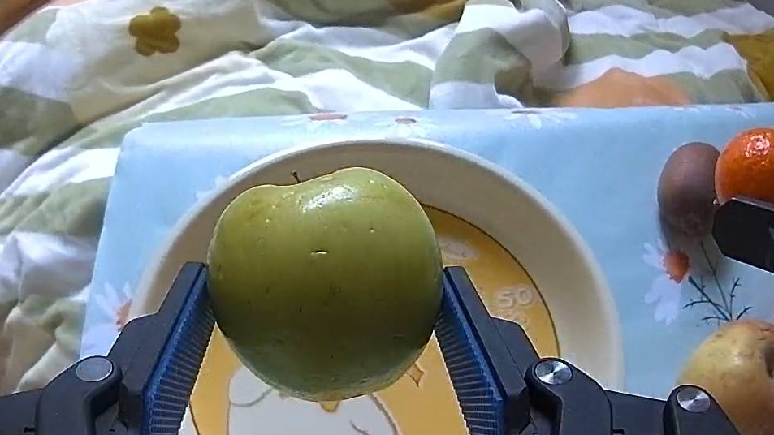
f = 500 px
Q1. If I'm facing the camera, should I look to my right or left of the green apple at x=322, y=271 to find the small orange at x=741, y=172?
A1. Left

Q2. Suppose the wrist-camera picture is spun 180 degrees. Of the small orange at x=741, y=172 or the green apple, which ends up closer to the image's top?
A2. The green apple

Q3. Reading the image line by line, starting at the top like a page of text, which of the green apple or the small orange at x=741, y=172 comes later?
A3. The green apple

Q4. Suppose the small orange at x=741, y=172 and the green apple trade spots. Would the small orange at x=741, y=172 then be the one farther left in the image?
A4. Yes

